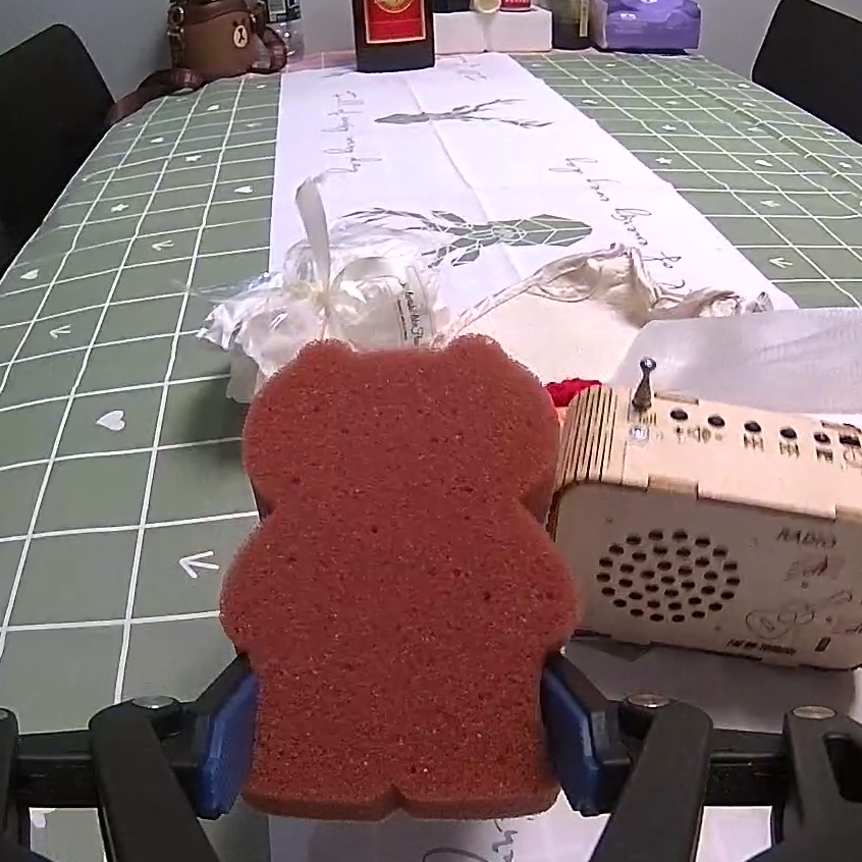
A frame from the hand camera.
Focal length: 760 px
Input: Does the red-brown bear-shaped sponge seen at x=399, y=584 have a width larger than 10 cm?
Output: No.
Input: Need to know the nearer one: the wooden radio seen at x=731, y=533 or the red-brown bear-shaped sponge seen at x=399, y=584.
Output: The red-brown bear-shaped sponge.
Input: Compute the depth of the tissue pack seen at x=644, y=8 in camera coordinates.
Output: Roughly 86.9 cm.
